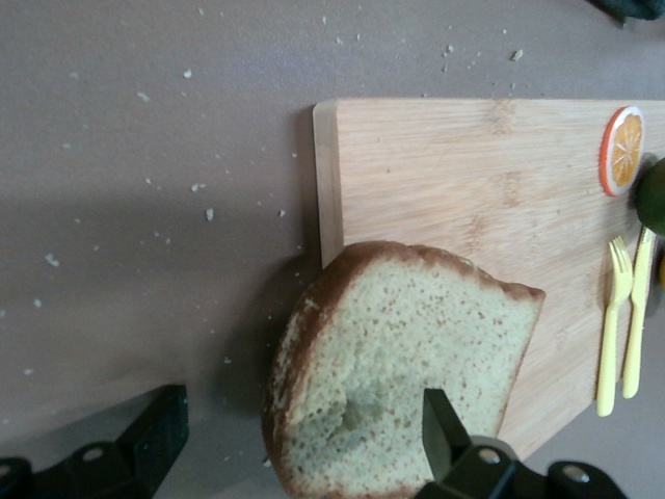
Is the wooden cutting board at (468, 167) more remote from the camera than pixel (484, 442)? Yes or no?
yes
Let me know the depth of pixel (320, 59). (Unit: meters)
approximately 0.15 m
Is the camera more than 0.07 m away from pixel (221, 130)? Yes or no?
yes
From where this photo was taken, how far away is pixel (266, 82)? (Unit: meters)
approximately 0.14 m
i need the depth for pixel (329, 115)
(Unit: meters)
approximately 0.14 m
What's the camera's distance to pixel (6, 281)? (Unit: meters)
approximately 0.11 m
If I'm looking through this camera, how far away is pixel (71, 262)? (Unit: meters)
approximately 0.12 m
Based on this photo, what's the distance between the wooden cutting board at (468, 167) and pixel (71, 262)? (Unit: meters)
approximately 0.16 m
